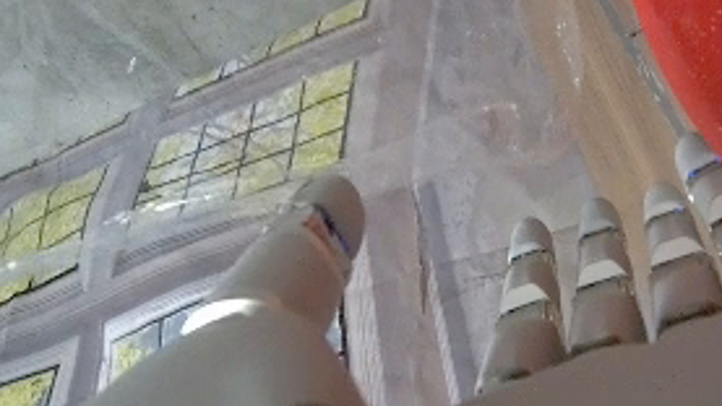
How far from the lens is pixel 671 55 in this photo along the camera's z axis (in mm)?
159

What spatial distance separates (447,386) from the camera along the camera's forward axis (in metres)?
0.54

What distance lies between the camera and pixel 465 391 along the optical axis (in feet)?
1.72

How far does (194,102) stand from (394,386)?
53.4cm

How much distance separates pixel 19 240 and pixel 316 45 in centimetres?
45.3

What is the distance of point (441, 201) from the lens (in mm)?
649

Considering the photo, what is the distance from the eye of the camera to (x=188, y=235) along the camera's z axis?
2.525 feet

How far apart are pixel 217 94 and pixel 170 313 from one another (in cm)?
31.9

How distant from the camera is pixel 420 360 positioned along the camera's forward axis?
558 mm

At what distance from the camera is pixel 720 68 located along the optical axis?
0.472 ft

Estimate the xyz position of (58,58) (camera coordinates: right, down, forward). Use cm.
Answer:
(-45.0, -20.8, 107.2)

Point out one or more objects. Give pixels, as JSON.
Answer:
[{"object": "clear film sheet", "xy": [280, 14]}]

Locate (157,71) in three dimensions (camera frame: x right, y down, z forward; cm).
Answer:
(-32.2, -20.3, 110.6)

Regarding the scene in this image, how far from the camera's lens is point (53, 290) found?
2.703ft

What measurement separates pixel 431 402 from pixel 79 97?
33.41 inches
